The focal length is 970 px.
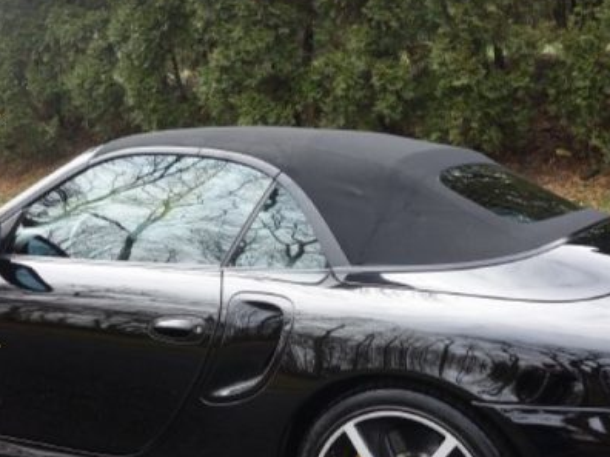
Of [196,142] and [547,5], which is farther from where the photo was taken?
[547,5]

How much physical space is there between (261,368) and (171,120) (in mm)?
6013

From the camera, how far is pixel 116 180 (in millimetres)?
3430

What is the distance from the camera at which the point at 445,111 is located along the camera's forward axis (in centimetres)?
742

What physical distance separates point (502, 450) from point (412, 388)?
288 mm

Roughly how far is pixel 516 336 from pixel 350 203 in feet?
2.34

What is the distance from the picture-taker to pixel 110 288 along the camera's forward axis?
3.14m

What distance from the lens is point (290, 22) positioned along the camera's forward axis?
804cm

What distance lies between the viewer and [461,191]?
310 cm

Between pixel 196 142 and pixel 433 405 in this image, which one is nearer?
pixel 433 405

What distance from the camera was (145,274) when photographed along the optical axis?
3.13 m

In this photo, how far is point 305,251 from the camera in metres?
2.94

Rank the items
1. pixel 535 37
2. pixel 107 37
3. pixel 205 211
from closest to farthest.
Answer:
pixel 205 211, pixel 535 37, pixel 107 37

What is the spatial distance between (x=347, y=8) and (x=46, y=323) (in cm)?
525

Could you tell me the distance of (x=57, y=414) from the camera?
3.22 metres

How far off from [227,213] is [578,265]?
1.11m

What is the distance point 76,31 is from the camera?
356 inches

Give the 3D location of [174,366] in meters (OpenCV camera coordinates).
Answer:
(-0.40, 0.43, 2.97)

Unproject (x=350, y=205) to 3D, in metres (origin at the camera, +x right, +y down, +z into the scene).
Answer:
(0.14, -0.07, 2.98)

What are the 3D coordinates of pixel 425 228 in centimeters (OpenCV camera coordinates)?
(36, 0, 291)

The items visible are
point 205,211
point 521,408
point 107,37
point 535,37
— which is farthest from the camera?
point 107,37

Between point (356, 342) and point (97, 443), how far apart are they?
1.03m

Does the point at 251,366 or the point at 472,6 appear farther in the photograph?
the point at 472,6
